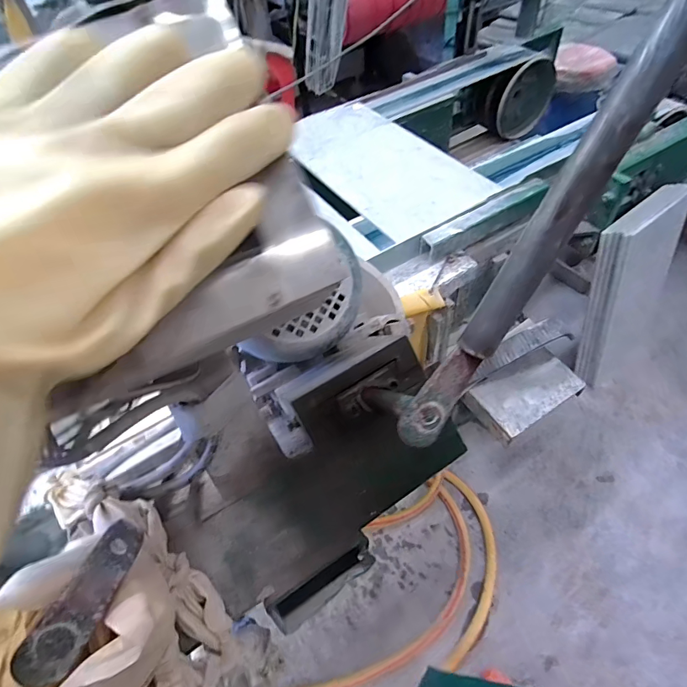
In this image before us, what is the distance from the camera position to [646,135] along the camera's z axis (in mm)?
1101

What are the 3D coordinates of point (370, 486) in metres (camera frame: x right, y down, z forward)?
(0.024, 0.128, 0.379)

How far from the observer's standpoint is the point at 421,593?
1.18 metres

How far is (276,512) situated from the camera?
1.156 ft

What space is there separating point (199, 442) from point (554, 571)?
1.25m

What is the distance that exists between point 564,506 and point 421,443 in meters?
1.27

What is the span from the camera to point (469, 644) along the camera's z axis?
1083 millimetres

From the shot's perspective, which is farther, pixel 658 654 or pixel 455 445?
pixel 658 654

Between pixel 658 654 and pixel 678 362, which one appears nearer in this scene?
pixel 658 654

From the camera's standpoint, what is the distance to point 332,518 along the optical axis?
0.37 metres

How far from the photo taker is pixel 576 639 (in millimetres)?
1089

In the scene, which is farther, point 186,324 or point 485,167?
point 485,167

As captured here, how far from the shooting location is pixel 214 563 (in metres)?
0.34

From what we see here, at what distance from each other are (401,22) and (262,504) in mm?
2538

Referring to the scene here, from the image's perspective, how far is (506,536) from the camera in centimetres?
125.0

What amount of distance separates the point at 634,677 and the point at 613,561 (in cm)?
26.6

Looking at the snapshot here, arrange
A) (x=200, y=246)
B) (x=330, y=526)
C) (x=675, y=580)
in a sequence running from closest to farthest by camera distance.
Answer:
(x=200, y=246), (x=330, y=526), (x=675, y=580)

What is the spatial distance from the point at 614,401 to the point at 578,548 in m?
0.57

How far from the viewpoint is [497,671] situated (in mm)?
1038

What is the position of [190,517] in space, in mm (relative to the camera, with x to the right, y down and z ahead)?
(-120, 136, 330)

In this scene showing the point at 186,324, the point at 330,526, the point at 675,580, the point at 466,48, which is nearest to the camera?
the point at 186,324

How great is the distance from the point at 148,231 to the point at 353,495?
0.961ft

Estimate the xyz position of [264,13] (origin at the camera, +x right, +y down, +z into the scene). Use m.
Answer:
(-0.403, -1.679, 2.148)
